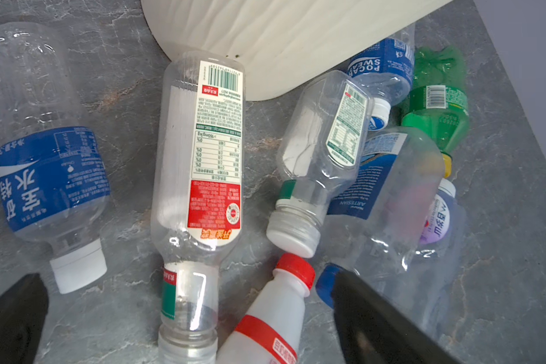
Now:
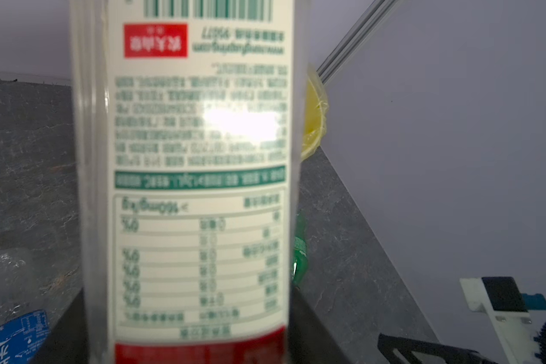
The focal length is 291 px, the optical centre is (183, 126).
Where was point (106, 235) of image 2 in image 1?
moved
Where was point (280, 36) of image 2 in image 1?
moved
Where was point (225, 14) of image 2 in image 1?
moved
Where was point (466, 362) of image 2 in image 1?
out of view
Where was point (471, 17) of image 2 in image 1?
out of view
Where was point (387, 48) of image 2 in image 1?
out of view
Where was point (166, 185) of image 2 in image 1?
moved
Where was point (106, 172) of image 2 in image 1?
moved
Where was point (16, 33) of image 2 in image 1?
out of view
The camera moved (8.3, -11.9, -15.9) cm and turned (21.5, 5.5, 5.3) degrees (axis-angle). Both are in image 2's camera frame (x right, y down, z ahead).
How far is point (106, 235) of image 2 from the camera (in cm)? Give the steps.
Same point in image 1: it moved, so can't triangulate
Depth by eye ≈ 6.3 cm
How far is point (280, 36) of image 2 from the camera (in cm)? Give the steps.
Same point in image 1: it moved, so can't triangulate
Depth by eye ≈ 6.2 cm
